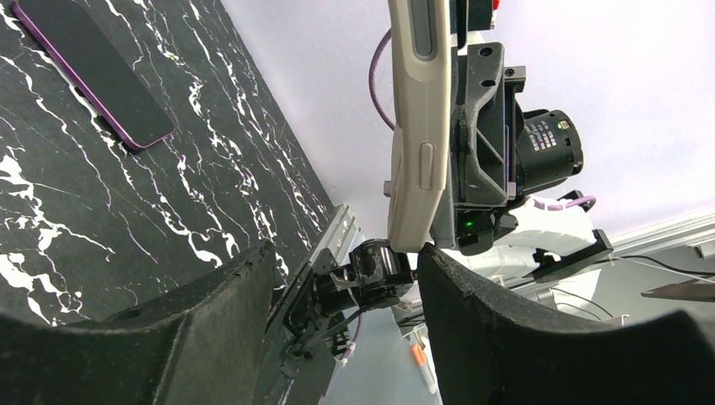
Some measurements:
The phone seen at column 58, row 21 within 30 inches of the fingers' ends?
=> Yes.
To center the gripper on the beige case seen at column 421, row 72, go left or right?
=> Right.
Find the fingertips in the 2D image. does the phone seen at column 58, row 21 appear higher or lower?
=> Higher.
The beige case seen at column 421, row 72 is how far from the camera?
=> 3.2 inches.
